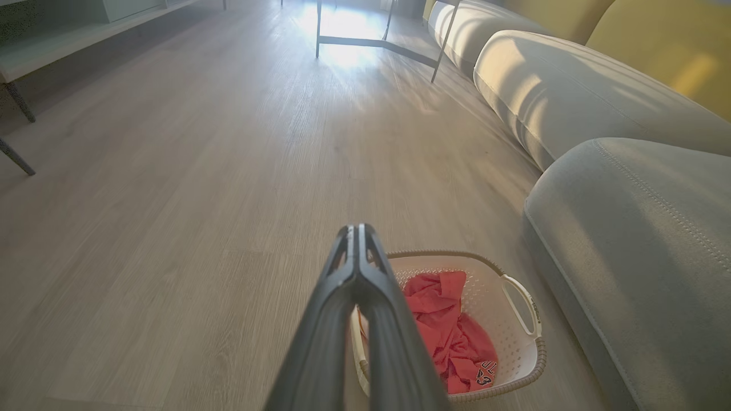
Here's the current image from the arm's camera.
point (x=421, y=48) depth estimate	221.1 cm
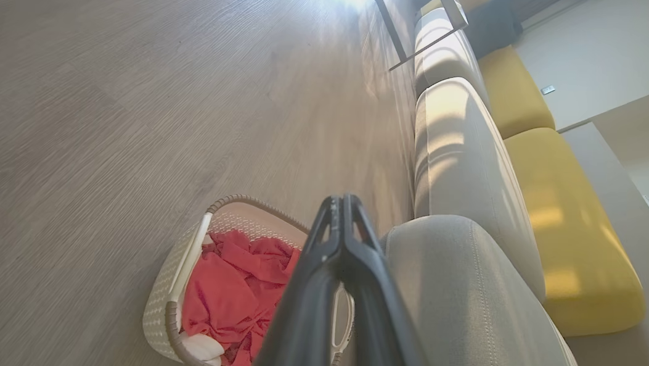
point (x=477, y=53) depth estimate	288.4 cm
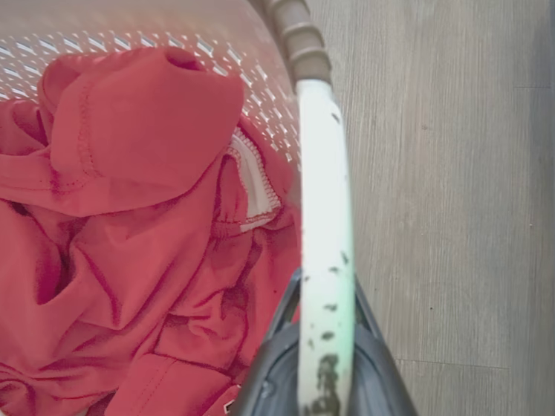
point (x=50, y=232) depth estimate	19.3 cm
